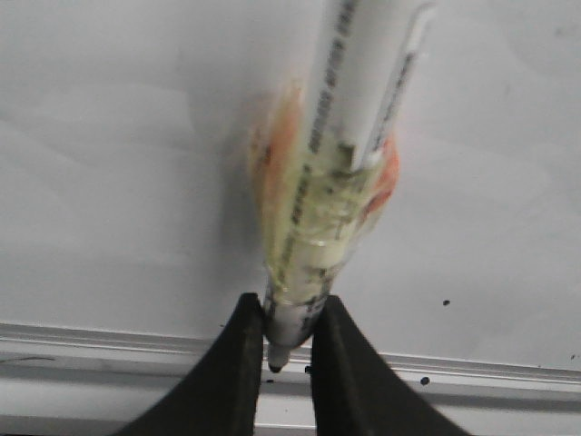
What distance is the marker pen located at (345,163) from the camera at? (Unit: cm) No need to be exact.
11 centimetres.
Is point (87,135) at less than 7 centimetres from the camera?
No.
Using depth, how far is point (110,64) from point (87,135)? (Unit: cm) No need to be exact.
2 centimetres.
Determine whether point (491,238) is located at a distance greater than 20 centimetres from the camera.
No.
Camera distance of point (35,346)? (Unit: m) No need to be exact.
0.16 metres.
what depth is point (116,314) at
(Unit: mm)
150 millimetres.
